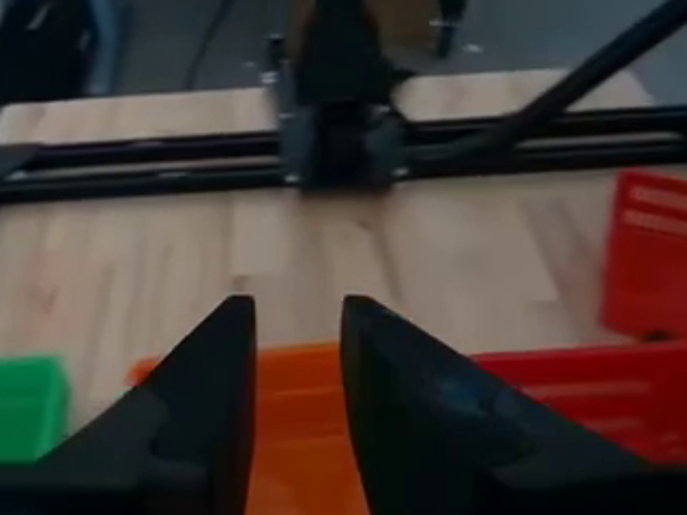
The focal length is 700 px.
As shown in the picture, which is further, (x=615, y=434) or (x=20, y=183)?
(x=20, y=183)

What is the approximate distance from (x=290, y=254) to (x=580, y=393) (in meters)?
0.351

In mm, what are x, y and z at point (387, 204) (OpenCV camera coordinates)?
(41, -52, 695)

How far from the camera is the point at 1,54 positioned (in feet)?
7.182

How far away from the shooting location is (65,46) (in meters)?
2.238

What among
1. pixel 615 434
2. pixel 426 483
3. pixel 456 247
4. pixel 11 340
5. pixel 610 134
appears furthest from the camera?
pixel 610 134

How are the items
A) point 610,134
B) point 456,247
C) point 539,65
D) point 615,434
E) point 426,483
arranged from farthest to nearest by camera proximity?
point 539,65
point 610,134
point 456,247
point 615,434
point 426,483

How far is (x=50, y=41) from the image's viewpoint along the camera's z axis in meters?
2.257

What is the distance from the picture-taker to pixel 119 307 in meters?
0.588

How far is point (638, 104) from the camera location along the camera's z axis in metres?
0.814

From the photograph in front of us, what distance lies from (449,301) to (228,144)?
29.4 centimetres

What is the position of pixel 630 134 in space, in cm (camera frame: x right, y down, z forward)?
(29.7, -13.1, 76.9)

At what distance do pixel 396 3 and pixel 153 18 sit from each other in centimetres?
98.9

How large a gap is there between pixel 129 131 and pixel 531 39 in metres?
2.038

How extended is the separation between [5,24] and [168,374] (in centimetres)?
271.3

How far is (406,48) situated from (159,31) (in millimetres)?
957

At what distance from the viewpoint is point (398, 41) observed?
2483 mm

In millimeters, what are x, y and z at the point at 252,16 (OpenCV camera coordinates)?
(-363, -959, 2687)

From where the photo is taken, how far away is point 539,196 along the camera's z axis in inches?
27.94

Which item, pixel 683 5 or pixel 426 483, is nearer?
pixel 426 483

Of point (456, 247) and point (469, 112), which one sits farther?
point (469, 112)

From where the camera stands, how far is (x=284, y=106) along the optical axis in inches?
29.15

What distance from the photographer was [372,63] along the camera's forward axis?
633 millimetres
